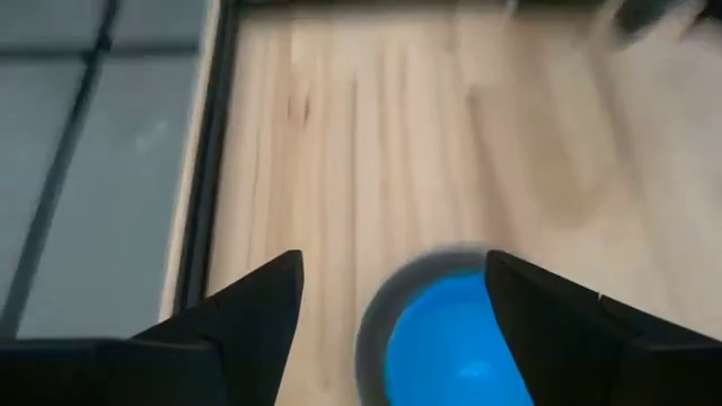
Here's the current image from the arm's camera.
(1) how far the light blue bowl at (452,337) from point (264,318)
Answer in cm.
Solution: 21.8
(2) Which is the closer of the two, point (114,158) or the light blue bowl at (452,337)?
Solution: light blue bowl at (452,337)
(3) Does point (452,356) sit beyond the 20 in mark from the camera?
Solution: no
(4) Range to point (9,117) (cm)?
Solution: 149.9
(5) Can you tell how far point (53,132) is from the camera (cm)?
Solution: 147.5
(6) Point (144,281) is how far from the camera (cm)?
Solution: 117.0
